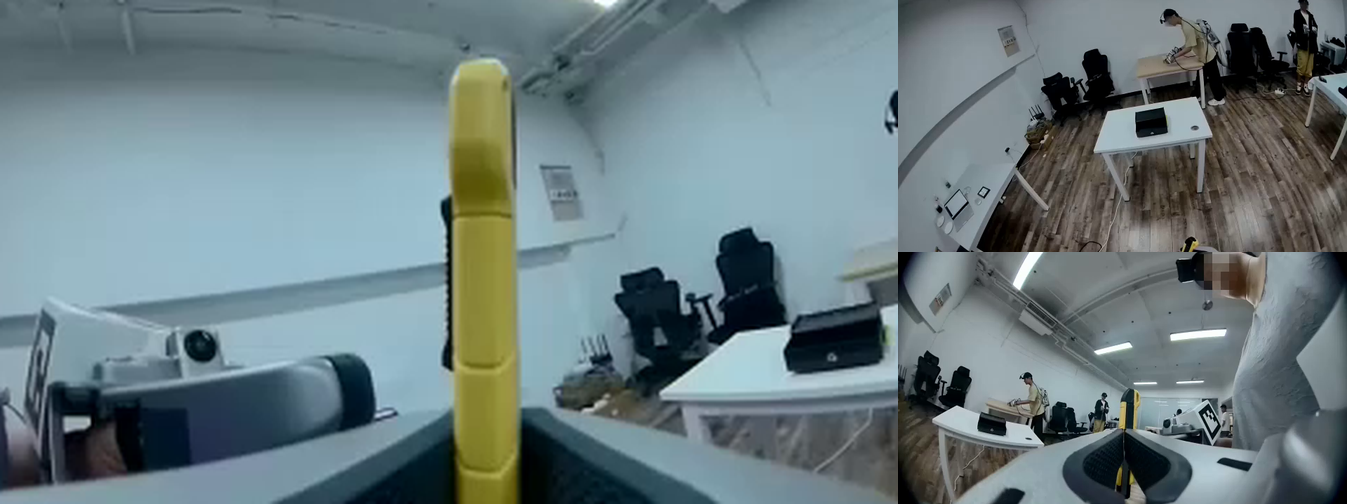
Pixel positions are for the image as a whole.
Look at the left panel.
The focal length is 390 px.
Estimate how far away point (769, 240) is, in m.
2.632
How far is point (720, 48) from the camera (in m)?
2.770
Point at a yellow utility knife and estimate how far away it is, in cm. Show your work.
Pixel: (484, 336)
Edges: (453, 374), (518, 373)
Apparent size = sqrt((518 - 453)^2 + (374 - 373)^2) = 65 px
Actual size ≈ 1.5 cm
Distance = focal length * actual size / apparent size = 390 * 1.5 / 65 = 9.0 cm
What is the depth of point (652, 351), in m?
2.815
